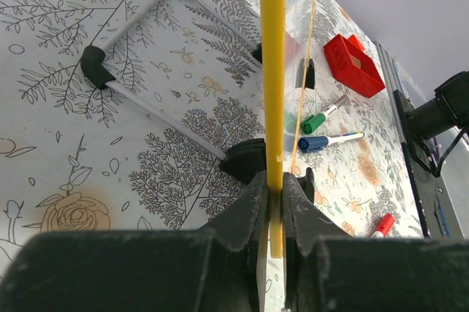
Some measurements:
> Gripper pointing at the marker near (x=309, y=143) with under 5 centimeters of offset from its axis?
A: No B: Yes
A
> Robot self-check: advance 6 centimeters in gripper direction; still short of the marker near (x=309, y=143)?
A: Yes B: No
A
